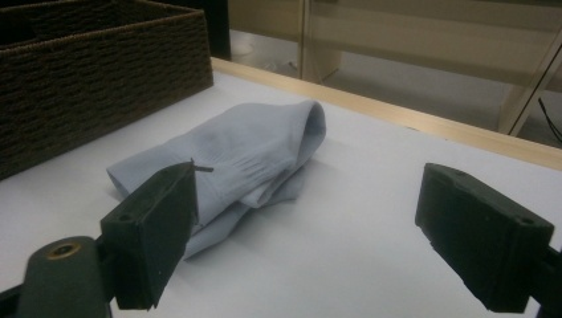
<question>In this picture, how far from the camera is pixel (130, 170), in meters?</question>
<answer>~0.283 m.</answer>
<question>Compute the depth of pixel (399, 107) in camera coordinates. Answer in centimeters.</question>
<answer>~49.0 cm.</answer>
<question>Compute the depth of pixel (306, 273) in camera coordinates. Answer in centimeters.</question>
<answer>~22.5 cm.</answer>
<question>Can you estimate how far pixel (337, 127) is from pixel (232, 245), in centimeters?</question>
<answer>~22.4 cm.</answer>
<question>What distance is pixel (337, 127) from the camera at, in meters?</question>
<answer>~0.396 m.</answer>
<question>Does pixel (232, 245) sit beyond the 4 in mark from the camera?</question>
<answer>Yes.</answer>
